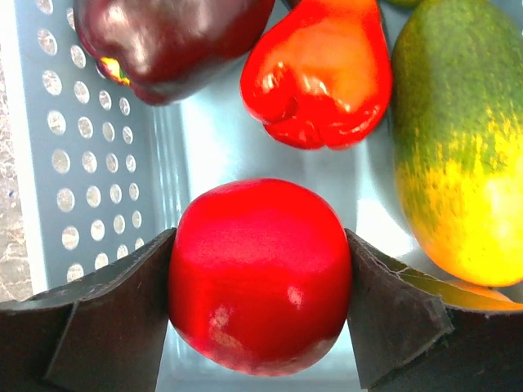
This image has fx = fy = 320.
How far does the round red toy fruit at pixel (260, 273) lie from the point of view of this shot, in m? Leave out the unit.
0.100

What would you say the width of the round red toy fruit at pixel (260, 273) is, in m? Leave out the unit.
0.065

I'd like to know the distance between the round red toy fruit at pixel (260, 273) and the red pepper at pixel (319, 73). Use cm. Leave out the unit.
7.7

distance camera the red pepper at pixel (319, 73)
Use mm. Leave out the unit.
121

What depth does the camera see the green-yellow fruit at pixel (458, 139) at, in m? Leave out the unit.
0.113

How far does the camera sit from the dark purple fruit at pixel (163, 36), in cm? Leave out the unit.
11.6

